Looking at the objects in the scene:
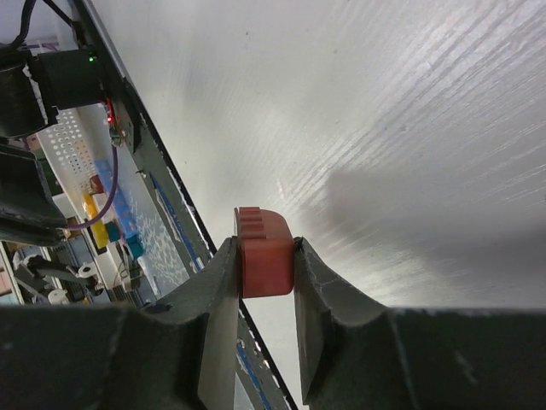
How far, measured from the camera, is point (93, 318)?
0.034 m

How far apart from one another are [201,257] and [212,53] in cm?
22.2

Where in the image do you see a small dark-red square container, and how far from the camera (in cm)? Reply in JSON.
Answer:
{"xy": [264, 255], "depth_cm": 12.6}

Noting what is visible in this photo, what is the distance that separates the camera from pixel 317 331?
72 millimetres

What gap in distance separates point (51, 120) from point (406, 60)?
406 mm

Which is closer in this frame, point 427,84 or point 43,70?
point 427,84

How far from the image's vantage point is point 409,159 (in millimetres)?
108

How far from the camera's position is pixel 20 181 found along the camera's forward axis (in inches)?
7.74

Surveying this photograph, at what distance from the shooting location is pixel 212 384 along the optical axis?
0.232 feet

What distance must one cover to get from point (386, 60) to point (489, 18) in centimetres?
3.0

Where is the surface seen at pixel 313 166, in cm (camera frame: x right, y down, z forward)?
(1.8, -1.8, 15.0)

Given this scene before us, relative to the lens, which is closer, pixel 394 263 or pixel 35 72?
pixel 394 263

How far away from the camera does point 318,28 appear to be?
0.120 m

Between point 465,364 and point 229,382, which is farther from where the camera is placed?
point 229,382

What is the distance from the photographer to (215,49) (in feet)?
0.605

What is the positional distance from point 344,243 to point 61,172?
72.4 centimetres

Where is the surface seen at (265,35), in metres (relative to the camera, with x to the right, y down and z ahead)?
(-0.003, -0.075, 0.145)

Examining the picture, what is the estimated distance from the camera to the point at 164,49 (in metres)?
0.246
